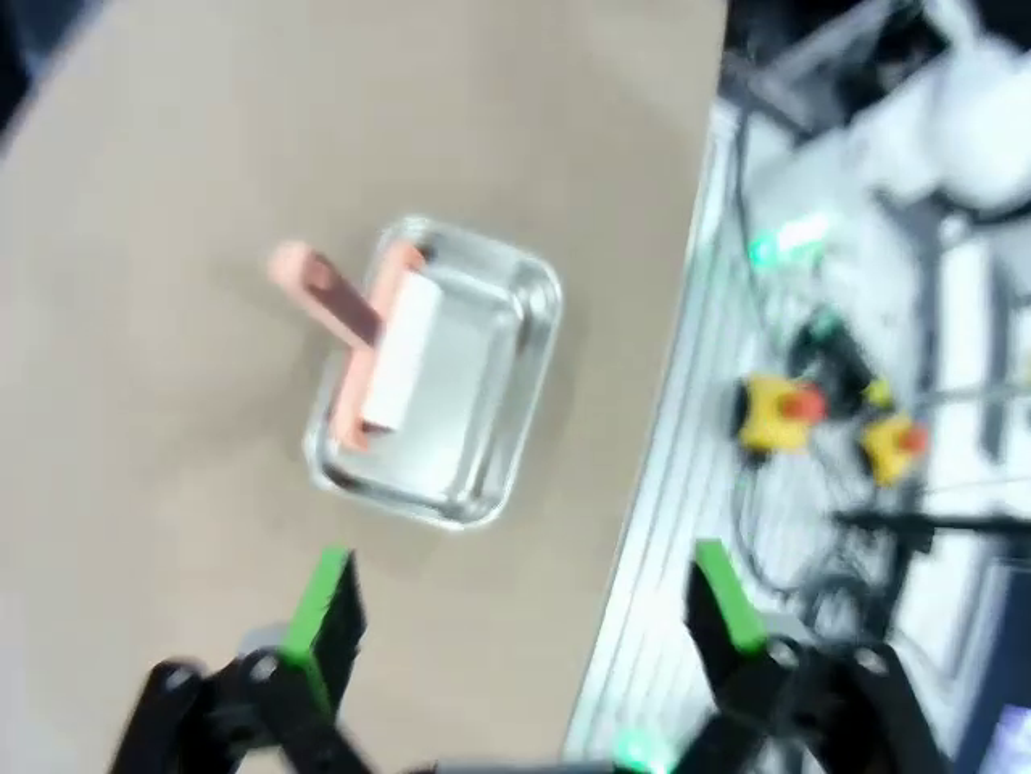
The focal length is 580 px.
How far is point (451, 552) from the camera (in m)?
0.40
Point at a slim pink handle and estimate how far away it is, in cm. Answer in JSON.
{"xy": [298, 270], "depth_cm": 23.8}
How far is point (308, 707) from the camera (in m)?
0.09
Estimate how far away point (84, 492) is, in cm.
32.4
